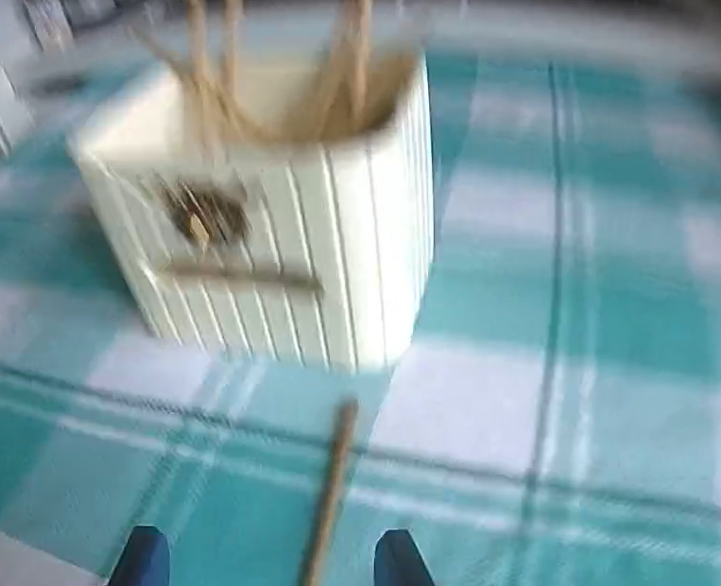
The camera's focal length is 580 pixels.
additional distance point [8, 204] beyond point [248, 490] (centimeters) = 24.8
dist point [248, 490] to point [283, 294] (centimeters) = 9.3
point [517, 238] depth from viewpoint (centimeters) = 37.6
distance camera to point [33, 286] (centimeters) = 38.8
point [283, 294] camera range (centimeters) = 27.4
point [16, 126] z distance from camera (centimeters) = 79.6
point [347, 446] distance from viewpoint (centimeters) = 26.7
